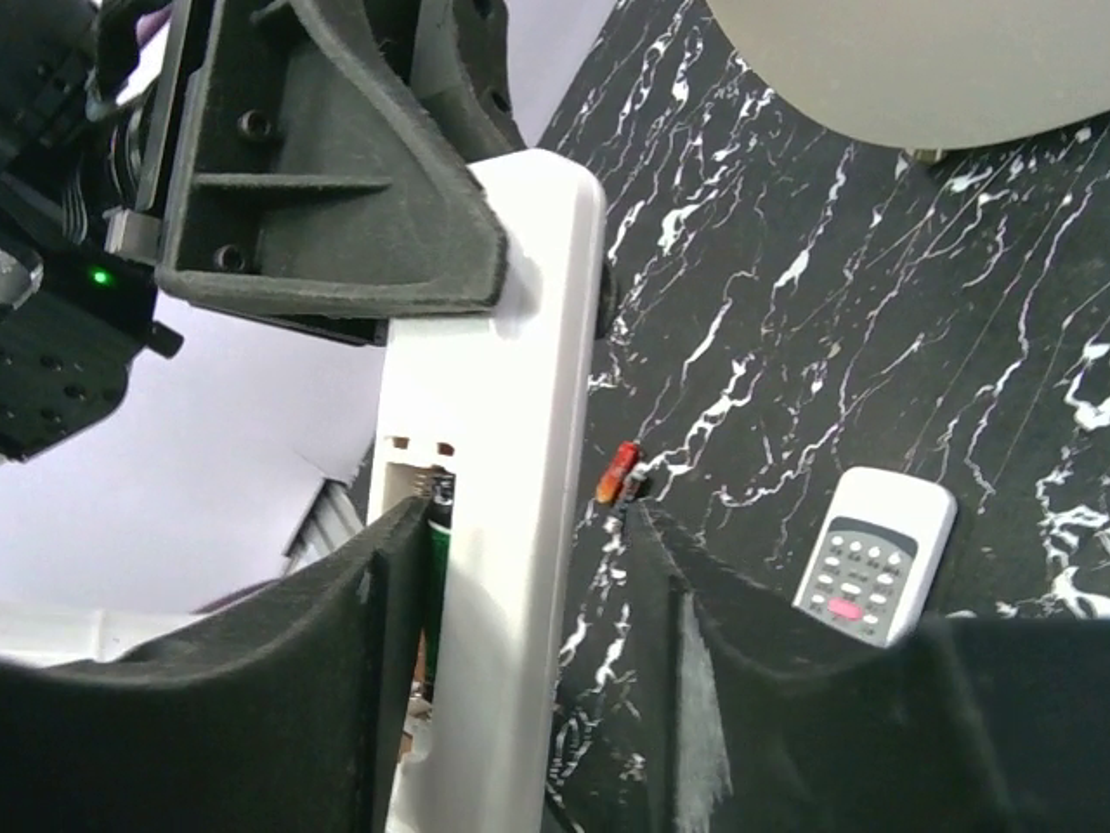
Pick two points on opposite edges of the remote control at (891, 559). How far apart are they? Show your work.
Actual size ≈ 5.3 cm
Edges: (820, 534), (934, 575)
Size in the image = √((934 − 820)² + (575 − 534)²) = 121 px
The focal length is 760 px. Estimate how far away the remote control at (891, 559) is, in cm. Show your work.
Depth = focal length × actual size / size in the image = 760 × 5.3 / 121 = 33.3 cm
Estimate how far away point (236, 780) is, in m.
0.056
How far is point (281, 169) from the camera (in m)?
0.162
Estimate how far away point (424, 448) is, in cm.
13.8
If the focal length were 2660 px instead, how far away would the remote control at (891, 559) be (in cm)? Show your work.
Depth = focal length × actual size / size in the image = 2660 × 5.3 / 121 = 116.5 cm
